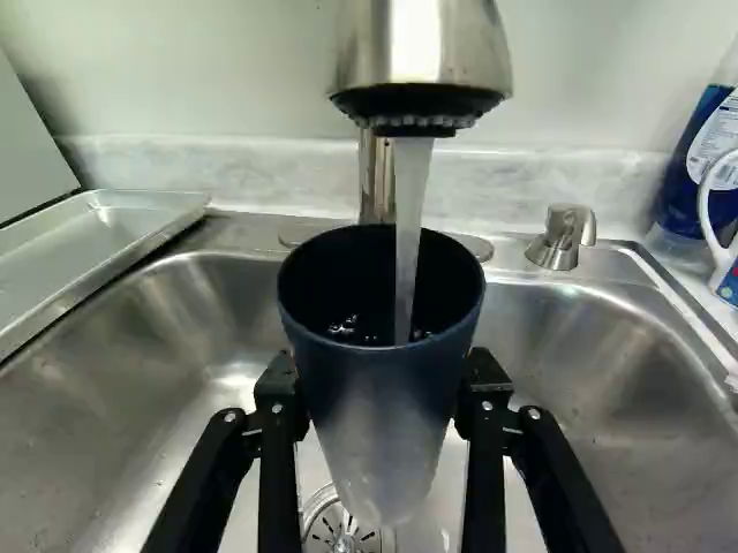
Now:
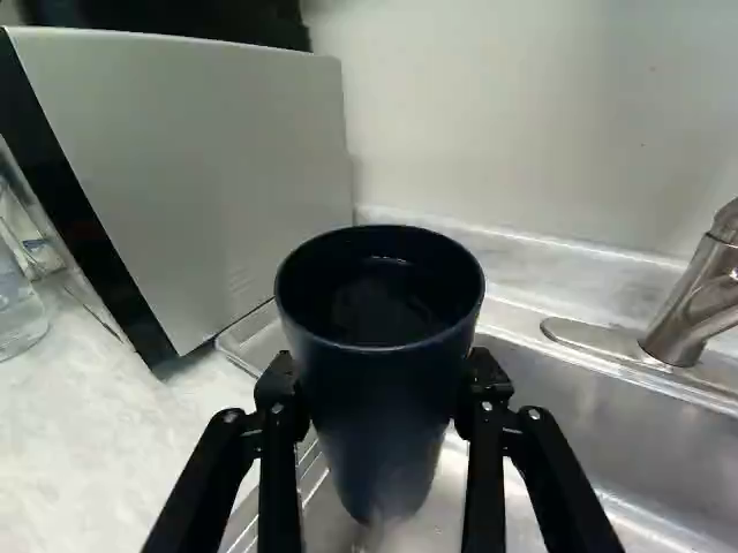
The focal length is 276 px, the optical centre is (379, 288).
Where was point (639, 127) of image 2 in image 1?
out of view
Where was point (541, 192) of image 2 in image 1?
[254, 85]
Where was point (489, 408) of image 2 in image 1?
on the gripper
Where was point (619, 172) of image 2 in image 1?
[312, 46]
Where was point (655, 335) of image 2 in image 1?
[361, 215]
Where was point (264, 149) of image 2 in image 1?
out of view
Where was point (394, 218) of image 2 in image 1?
[118, 145]
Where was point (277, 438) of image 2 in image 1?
on the gripper
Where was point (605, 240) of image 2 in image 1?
[333, 133]
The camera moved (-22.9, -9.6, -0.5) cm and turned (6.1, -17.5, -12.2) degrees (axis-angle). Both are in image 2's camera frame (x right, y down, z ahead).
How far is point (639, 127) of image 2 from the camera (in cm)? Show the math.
In image 1: out of view, so can't triangulate
Depth by eye ≈ 31.8 cm
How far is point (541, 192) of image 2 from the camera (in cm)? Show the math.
In image 1: (254, 85)
Lens distortion: small
Without the rotation = (254, 85) rotated by (-6.1, 17.5, 12.2) degrees = (386, 127)
Disparity in x = 386 - 541 = -155 px
Pixels from centre = 386 - 379 = 7 px
Depth = (focal length · move right - pixels from centre · move ahead) / disparity = (276 · (-22.9) - 7 · (-0.5)) / (-155) = (-6320.4 - (-3.5)) / (-155) = -6316.9 / (-155) = 40.8 cm
